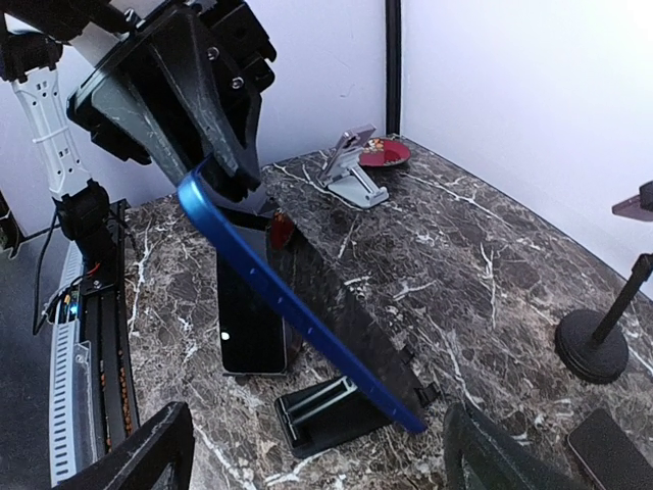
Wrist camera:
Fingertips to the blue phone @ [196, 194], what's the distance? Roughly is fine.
7 centimeters
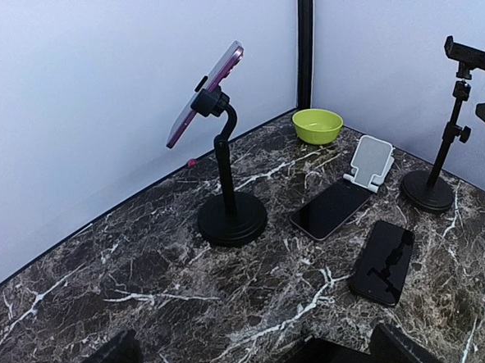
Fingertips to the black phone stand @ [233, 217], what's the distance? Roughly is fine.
35 centimeters
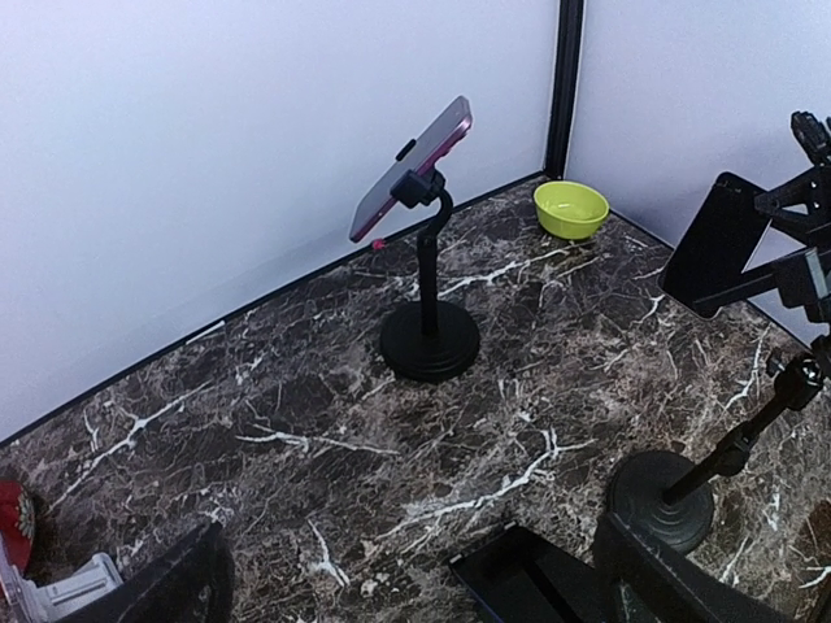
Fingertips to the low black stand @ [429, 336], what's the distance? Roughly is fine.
40 centimeters
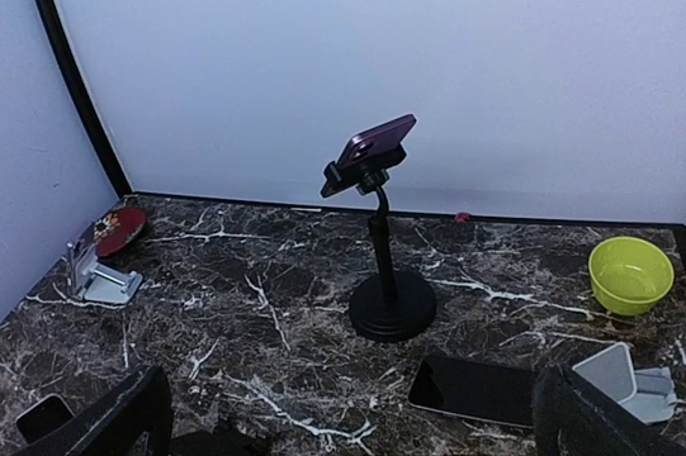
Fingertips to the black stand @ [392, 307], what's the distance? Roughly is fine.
45 centimeters
